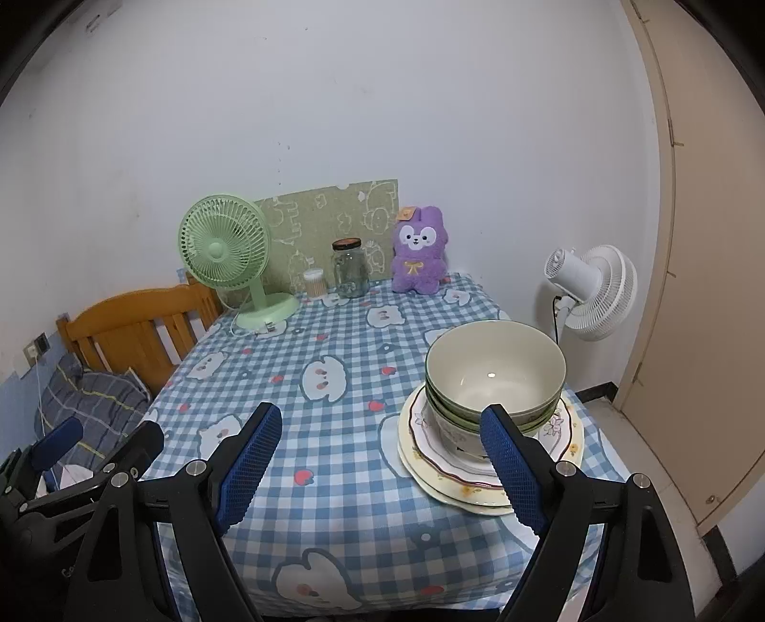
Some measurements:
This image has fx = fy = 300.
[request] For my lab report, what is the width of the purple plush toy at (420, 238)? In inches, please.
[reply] about 4.8in
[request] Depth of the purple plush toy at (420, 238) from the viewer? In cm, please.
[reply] about 68.2cm
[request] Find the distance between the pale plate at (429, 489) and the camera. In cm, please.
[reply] about 24.0cm
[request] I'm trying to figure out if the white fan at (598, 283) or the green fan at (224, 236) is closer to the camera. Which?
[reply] the green fan
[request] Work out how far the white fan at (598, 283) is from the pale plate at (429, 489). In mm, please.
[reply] about 732mm
